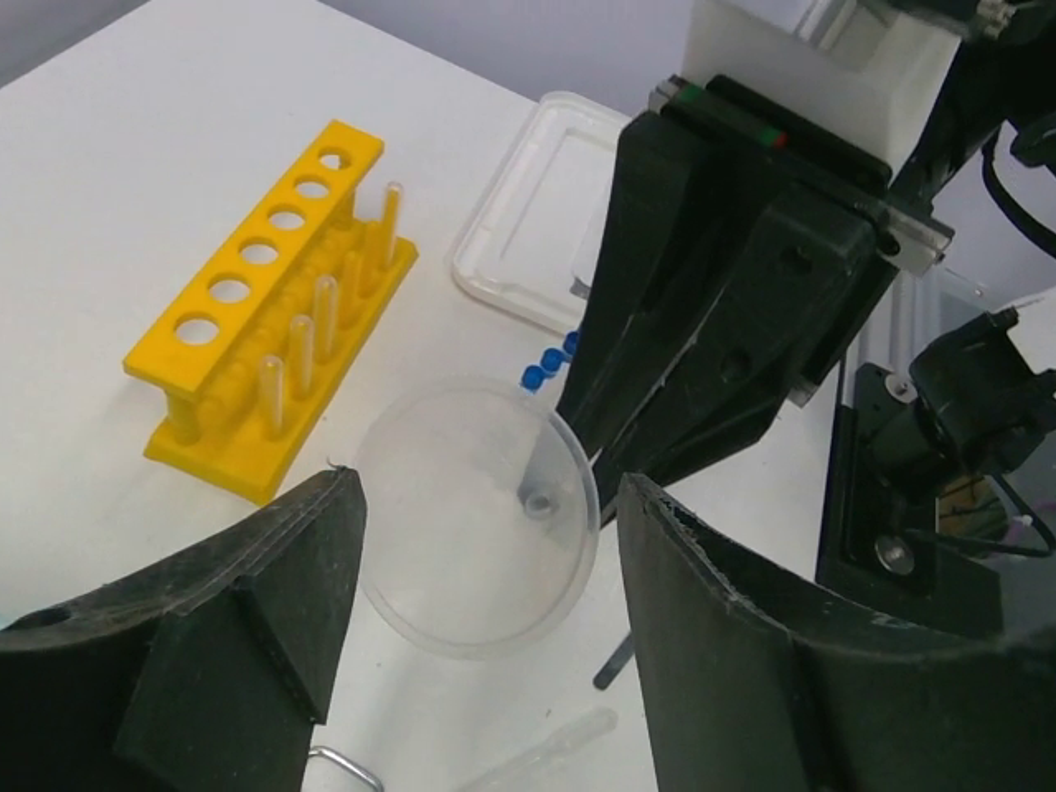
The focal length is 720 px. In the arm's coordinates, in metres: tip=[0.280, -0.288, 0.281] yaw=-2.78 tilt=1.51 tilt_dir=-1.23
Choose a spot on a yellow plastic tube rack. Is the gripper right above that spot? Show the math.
Yellow plastic tube rack: pixel (249, 347)
Spot straight below the gripper: (378, 736)
Gap right in the image ≈ -0.097 m
Gap up in the image ≈ 0.181 m
Image right, in the arm's axes = (cos(yaw), sin(yaw)) = (cos(-2.78), sin(-2.78)) = (-0.935, -0.354)
Image up, in the arm's axes = (-sin(yaw), cos(yaw)) = (0.354, -0.935)
Move = gap right × image right + gap up × image up = -0.097 × (-0.935, -0.354) + 0.181 × (0.354, -0.935) = (0.155, -0.135) m
Goal = tip + move = (0.280, -0.288) + (0.155, -0.135) = (0.435, -0.423) m
Distance to move = √(0.155² + (-0.135)²) = 0.206 m
Lined up (within 0.02 m)? 0.206 ≥ 0.02, so no
